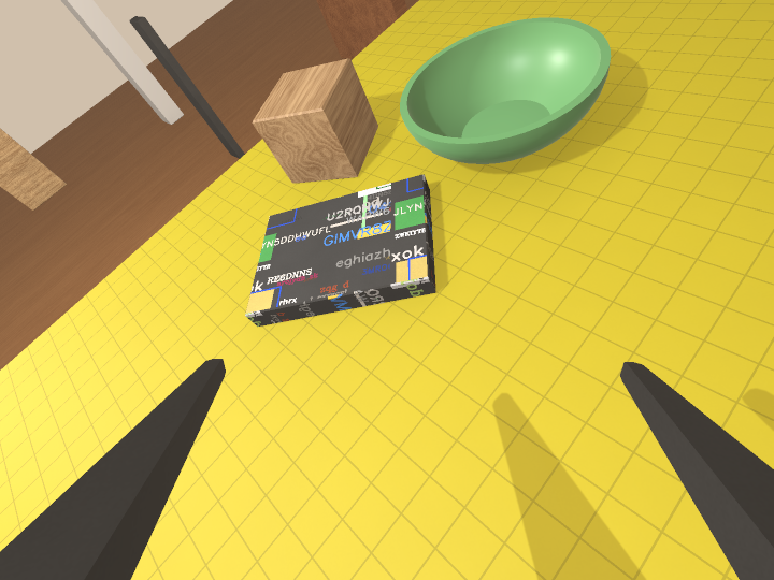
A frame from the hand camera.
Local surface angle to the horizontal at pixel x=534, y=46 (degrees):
62
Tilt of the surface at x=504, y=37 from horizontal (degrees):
78
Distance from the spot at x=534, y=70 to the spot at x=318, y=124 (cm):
14
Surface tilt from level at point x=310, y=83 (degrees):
0
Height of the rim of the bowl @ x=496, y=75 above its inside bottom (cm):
3
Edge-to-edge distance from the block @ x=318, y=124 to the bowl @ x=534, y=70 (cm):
4
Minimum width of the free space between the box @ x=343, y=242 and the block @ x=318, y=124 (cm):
3
